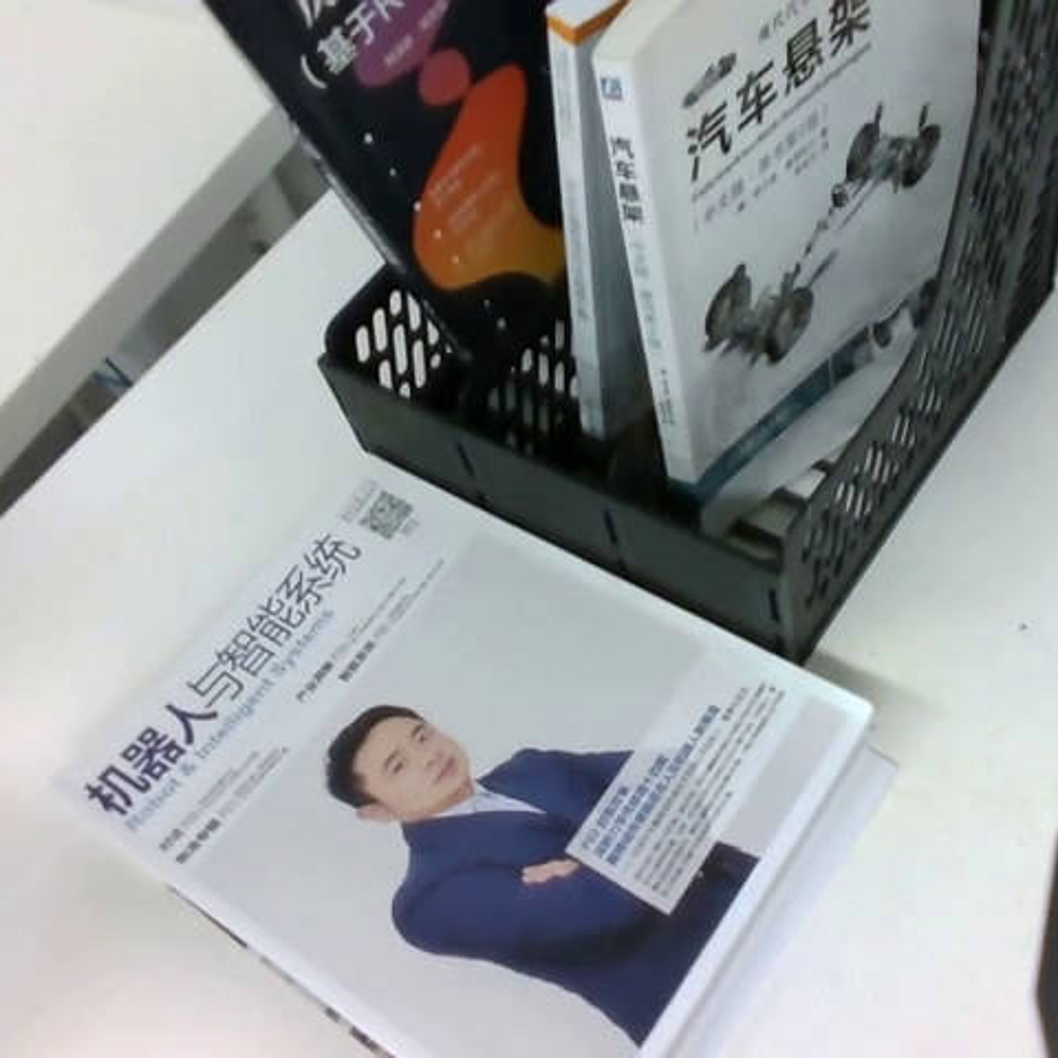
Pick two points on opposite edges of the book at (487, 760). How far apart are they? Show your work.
Actual size ≈ 21.2 cm
Edge pixels: (328, 1008), (608, 575)
Size in the image = √((608 − 328)² + (1008 − 575)²) = 516 px
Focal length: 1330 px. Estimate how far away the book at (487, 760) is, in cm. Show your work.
Distance from the camera = focal length × actual size ÷ size in the image = 1330 × 21.2 ÷ 516 = 54.6 cm
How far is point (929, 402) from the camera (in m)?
0.582
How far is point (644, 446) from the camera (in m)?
0.561
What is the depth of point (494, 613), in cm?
59.7
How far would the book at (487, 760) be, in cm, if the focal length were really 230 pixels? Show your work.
Distance from the camera = focal length × actual size ÷ size in the image = 230 × 21.2 ÷ 516 = 9.4 cm
